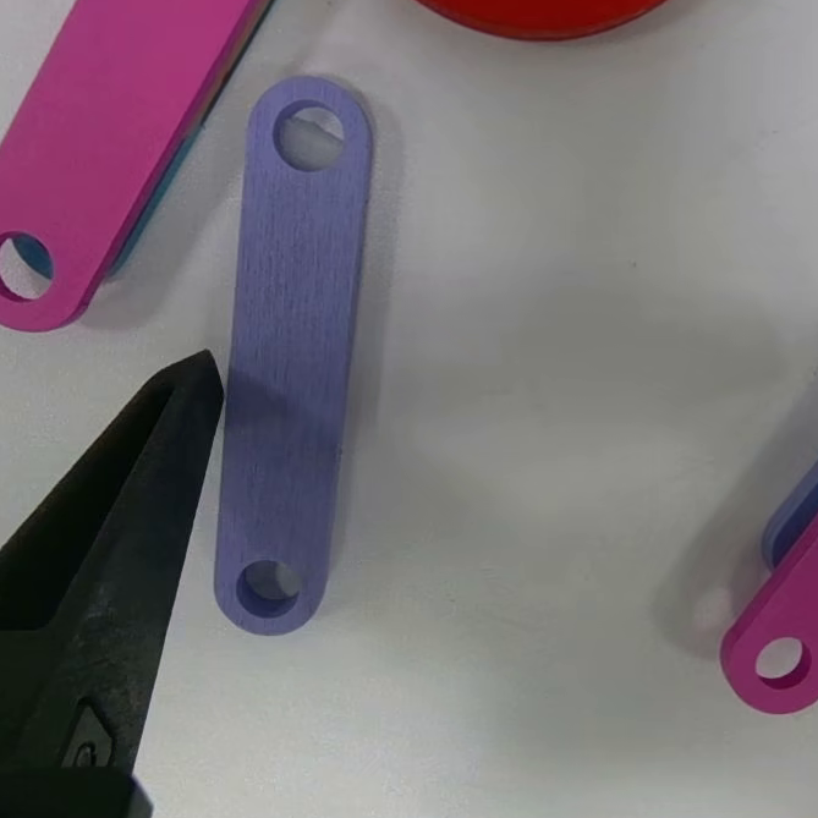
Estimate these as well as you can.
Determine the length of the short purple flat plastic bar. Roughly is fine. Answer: Roughly 9cm.
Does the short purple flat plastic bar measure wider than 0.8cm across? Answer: Yes.
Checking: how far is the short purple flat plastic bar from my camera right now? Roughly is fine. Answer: Roughly 12cm.
